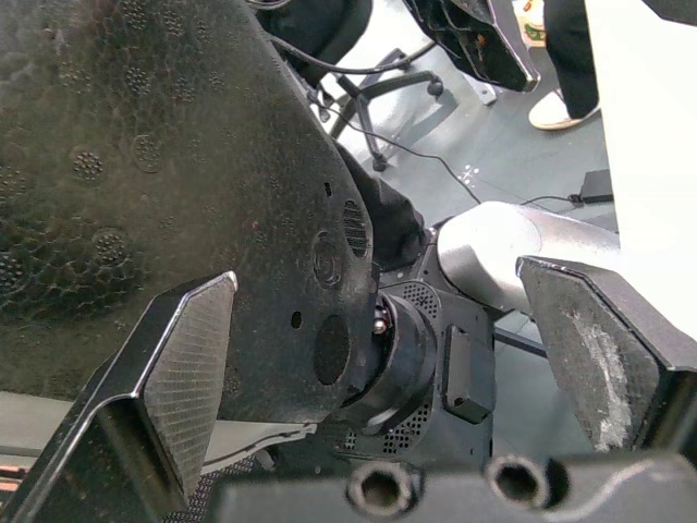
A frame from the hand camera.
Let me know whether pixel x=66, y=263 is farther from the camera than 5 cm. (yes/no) Yes
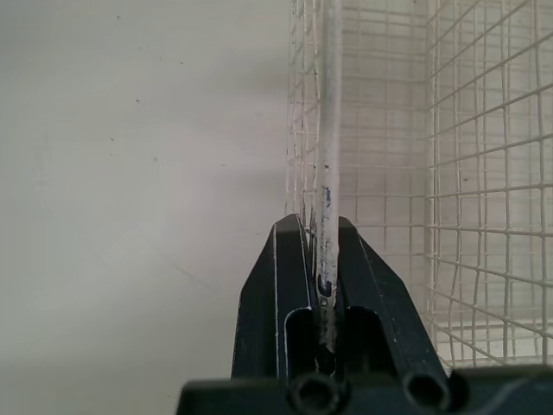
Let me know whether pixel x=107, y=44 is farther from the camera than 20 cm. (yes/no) No
